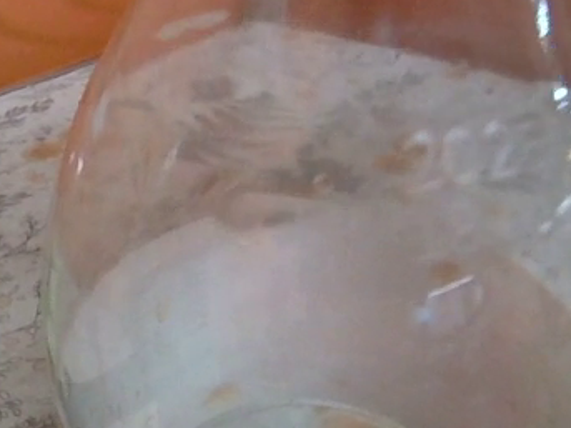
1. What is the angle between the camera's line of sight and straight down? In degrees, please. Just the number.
58
